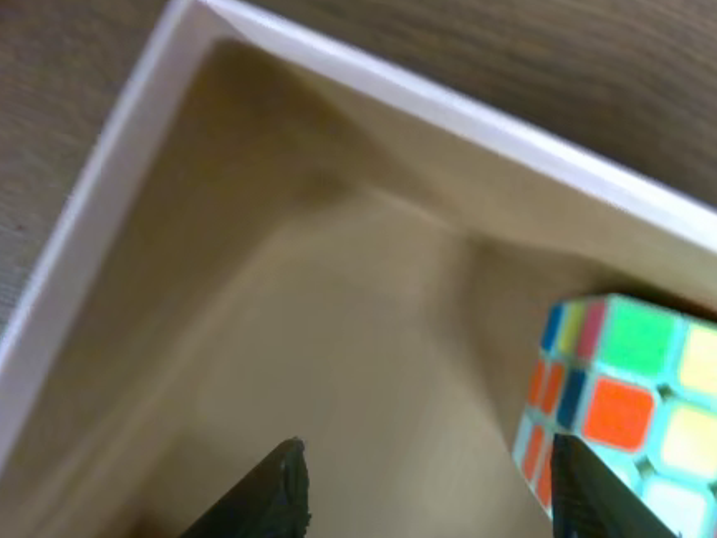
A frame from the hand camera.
Which of the point at (199, 30) and the point at (394, 348) is at the front, depth-wise? Answer: The point at (199, 30).
In the actual world, the point at (255, 361) is how far from the point at (686, 414)? Answer: 5.3 inches.
From the camera's point of view, which is nearer: the point at (437, 12) or the point at (42, 373)? Answer: The point at (42, 373).
Does the point at (442, 65) or the point at (686, 414) sit farther from the camera? Answer: The point at (442, 65).
